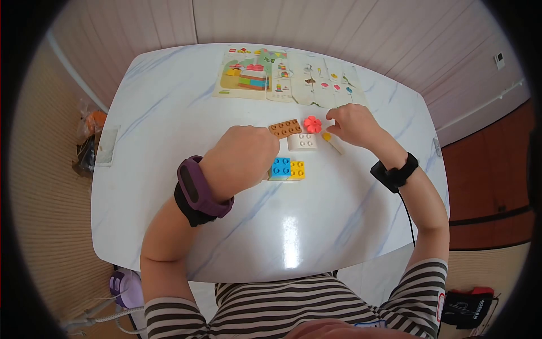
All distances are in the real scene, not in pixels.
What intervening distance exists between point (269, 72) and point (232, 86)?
10.1 centimetres

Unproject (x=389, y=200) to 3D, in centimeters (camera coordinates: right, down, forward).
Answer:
(29.3, 7.6, 36.6)

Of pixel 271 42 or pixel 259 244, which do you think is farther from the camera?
pixel 271 42

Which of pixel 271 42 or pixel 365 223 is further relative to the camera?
pixel 271 42

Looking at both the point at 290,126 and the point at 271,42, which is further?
the point at 271,42

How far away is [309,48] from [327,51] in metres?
0.064

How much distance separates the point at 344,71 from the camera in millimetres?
441

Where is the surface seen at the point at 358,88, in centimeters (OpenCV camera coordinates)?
(25.4, -24.8, 43.7)

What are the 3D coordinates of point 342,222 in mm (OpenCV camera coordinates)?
(143, 108, 334)

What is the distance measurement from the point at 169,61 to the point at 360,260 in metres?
0.706

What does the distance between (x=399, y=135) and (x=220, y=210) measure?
1.752 ft

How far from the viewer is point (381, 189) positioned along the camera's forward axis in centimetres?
36.7

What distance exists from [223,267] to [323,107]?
40.6 cm

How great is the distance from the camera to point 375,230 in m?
0.343

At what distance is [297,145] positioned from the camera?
0.337 metres

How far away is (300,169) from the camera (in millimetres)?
311

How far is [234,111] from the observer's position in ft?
1.141

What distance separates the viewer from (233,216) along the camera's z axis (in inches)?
11.92

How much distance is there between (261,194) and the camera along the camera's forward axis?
32.0cm

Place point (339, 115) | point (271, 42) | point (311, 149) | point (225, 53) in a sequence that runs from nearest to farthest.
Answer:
1. point (339, 115)
2. point (311, 149)
3. point (225, 53)
4. point (271, 42)

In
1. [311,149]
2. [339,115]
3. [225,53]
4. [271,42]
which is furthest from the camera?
[271,42]

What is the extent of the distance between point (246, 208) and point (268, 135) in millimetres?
161

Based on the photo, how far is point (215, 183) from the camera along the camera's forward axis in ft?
0.533
